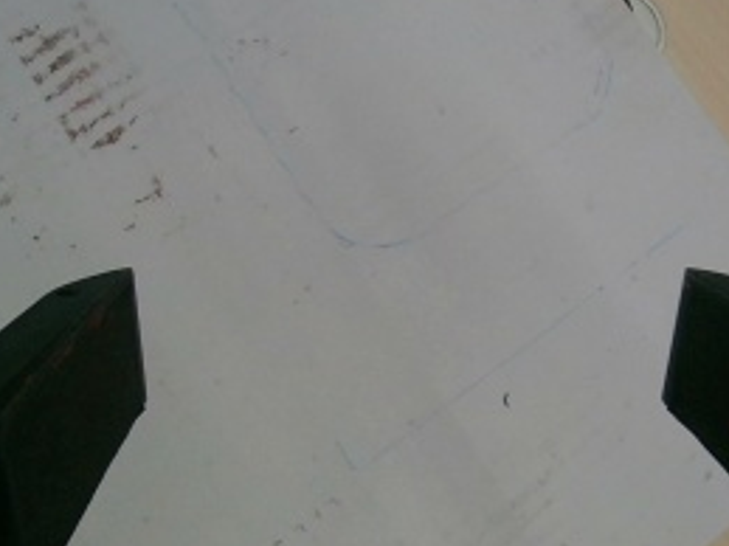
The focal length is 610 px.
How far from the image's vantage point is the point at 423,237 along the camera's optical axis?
296 mm

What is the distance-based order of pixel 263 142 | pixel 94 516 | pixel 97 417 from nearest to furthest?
1. pixel 97 417
2. pixel 94 516
3. pixel 263 142

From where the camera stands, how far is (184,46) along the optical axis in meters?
0.294

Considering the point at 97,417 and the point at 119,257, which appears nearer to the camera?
the point at 97,417

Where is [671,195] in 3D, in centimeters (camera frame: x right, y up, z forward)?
(15.7, 4.0, 31.7)

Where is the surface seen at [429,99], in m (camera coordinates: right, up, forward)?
(0.032, 0.087, 0.307)

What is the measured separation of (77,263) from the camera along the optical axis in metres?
0.272

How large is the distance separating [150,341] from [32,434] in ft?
0.704

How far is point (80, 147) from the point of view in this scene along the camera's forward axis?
0.280m

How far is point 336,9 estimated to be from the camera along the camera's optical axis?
1.010 ft

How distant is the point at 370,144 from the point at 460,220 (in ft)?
0.189

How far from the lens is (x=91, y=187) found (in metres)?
0.278

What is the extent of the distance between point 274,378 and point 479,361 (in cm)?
9.6

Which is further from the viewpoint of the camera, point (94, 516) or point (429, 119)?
point (429, 119)

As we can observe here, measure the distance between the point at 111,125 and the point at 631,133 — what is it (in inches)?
10.28

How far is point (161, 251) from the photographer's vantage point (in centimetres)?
27.8

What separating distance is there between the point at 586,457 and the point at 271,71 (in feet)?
0.780

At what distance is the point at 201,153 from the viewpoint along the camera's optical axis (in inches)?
11.31

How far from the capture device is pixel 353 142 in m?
0.298

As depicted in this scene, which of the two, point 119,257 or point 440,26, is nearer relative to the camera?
point 119,257

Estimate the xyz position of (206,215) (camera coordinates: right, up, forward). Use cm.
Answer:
(-7.4, 2.7, 28.3)

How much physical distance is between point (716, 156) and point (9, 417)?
35.3 cm

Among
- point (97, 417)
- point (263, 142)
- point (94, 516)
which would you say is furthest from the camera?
point (263, 142)
